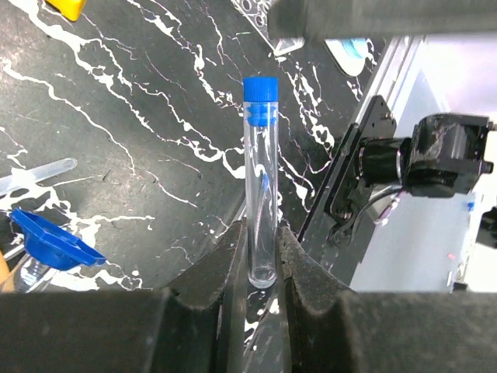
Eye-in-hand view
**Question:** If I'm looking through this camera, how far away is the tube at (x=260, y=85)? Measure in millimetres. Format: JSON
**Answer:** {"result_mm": 117}

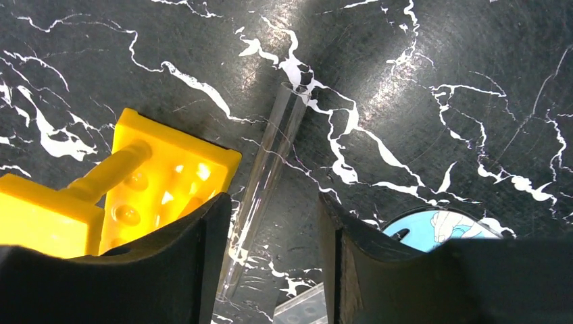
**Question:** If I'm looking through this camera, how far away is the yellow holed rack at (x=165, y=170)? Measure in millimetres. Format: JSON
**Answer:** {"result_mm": 185}

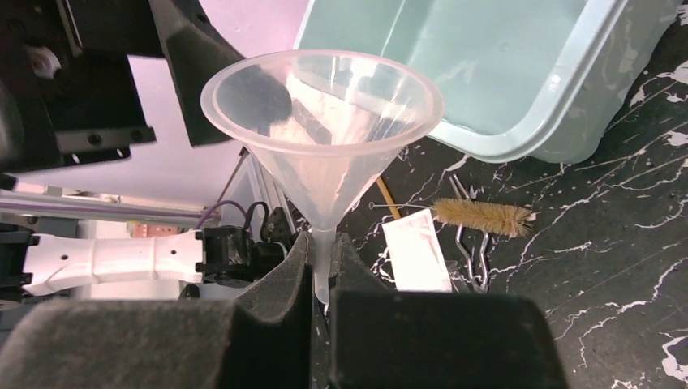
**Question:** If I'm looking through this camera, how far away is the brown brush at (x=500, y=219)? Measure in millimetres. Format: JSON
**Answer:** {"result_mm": 302}

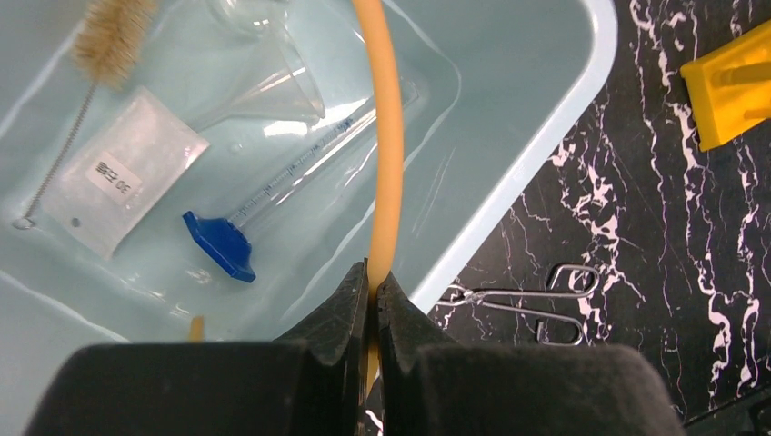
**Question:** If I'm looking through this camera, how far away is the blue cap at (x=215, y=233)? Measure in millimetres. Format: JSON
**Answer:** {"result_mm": 230}

